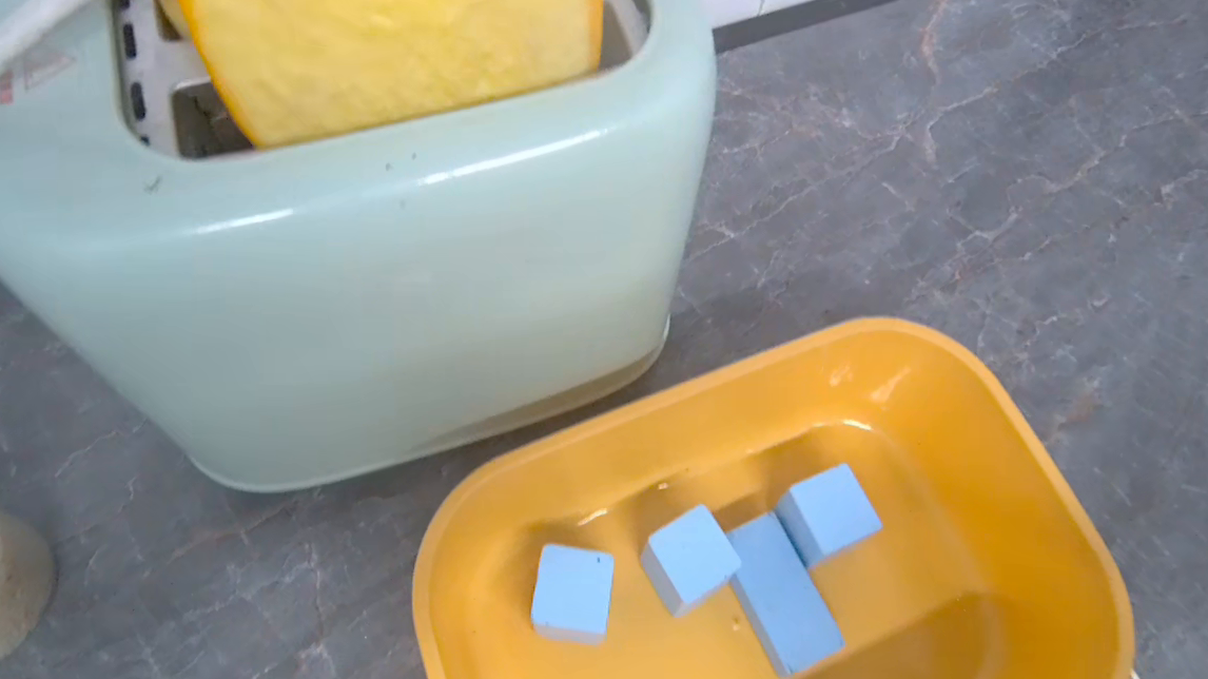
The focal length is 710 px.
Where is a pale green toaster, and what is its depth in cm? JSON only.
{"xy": [353, 299], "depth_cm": 21.6}
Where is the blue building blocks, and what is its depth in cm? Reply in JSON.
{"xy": [786, 594], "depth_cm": 29.8}
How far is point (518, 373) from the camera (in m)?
0.28
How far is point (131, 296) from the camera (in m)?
0.19
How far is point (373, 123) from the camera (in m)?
0.21
